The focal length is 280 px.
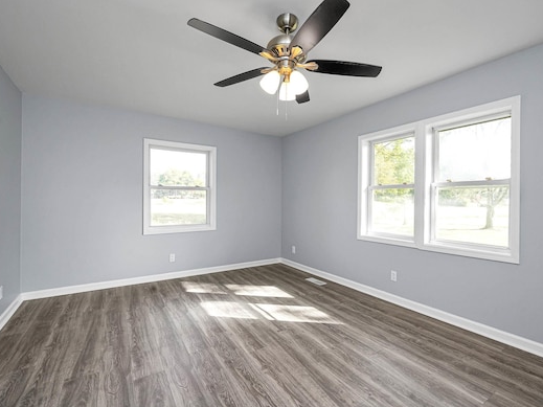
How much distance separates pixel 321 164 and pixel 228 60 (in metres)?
2.46

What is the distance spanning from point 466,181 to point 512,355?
160 cm

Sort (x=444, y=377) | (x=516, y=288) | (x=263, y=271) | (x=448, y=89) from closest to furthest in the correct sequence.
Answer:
(x=444, y=377)
(x=516, y=288)
(x=448, y=89)
(x=263, y=271)

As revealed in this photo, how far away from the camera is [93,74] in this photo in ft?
10.3

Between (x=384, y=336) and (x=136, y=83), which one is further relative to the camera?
(x=136, y=83)

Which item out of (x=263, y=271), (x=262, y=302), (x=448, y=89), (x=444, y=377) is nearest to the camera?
(x=444, y=377)

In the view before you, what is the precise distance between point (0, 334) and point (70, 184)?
1909 millimetres

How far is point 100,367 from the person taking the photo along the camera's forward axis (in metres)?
2.24

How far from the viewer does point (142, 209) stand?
4459mm

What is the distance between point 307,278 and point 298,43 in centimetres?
359

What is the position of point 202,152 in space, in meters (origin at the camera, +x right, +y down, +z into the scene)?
(-1.18, -0.89, 5.01)

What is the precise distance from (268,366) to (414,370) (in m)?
1.11

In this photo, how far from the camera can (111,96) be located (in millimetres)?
3796

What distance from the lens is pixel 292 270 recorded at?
508cm

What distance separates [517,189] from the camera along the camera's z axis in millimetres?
2312

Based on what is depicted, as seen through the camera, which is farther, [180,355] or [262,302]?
[262,302]

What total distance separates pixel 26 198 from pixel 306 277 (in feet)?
12.9

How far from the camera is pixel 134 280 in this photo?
4390mm

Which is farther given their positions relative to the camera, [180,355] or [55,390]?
[180,355]

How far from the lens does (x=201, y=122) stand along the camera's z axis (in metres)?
4.88

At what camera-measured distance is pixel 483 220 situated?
265cm

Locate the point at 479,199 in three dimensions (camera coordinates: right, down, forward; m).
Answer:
(2.12, -0.04, 2.69)

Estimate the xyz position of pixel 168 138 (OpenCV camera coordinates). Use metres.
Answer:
(-1.61, -1.03, 4.63)
